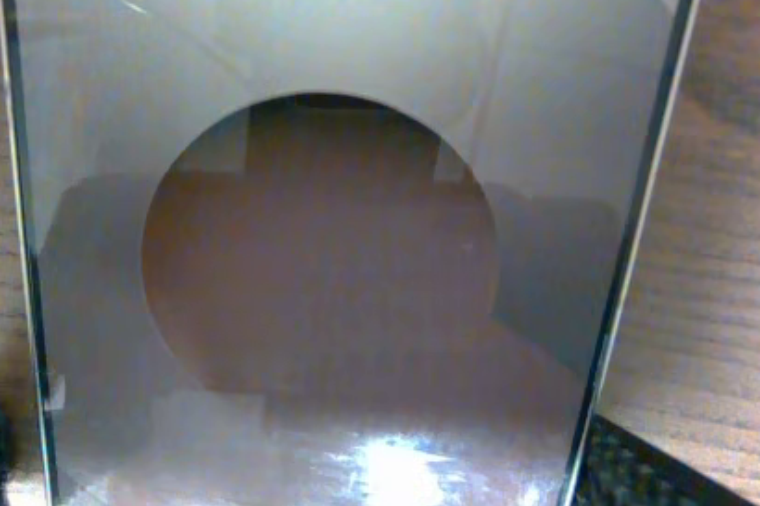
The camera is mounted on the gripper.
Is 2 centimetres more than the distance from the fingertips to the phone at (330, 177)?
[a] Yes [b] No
b
